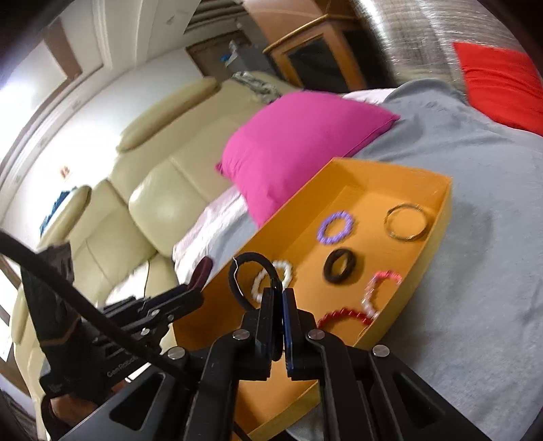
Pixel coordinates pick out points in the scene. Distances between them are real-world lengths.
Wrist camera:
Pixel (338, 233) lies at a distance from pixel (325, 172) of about 10.3 cm.
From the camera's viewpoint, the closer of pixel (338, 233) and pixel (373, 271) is pixel (373, 271).
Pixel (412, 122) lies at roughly 35.9 cm from the camera.
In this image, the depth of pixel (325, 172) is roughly 31.3 cm.
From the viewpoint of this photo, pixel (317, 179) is 30.9 cm away.
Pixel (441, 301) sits 15.4 cm from the camera.
